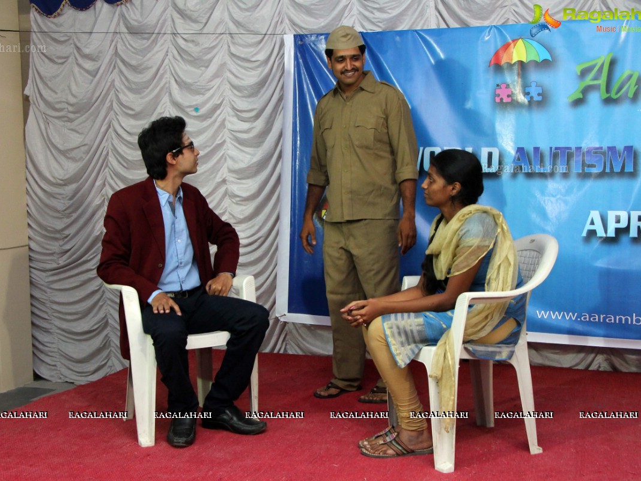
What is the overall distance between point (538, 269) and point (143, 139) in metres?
1.86

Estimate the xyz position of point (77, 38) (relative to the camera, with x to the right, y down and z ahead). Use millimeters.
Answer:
(-1785, -1487, 5401)

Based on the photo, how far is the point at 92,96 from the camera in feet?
17.7

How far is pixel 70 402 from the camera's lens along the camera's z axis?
3.76 meters

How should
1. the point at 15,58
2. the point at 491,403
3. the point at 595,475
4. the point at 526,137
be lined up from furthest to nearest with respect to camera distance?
the point at 15,58 → the point at 526,137 → the point at 491,403 → the point at 595,475

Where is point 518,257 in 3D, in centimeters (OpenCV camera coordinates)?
(85, 7, 320)

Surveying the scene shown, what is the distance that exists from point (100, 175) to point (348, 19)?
218 centimetres

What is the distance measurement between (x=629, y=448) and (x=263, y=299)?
2.66 metres

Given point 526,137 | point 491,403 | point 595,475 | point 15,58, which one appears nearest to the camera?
point 595,475

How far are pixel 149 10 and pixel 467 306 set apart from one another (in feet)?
11.5

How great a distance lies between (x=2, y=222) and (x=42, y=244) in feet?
1.29

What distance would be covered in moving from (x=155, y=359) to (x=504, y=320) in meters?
1.45

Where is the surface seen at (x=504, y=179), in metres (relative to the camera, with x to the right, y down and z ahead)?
(1.05, -0.35, 4.20)

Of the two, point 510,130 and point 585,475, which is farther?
point 510,130

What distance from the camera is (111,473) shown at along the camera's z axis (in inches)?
110

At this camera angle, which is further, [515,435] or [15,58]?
[15,58]

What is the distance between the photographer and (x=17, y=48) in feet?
17.7

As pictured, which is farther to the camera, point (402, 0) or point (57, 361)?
point (57, 361)

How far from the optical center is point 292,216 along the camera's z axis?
4.62m

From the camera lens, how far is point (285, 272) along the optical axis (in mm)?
4654

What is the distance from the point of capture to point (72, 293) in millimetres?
5673

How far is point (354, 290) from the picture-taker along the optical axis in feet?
12.7

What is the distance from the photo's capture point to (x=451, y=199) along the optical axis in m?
2.99
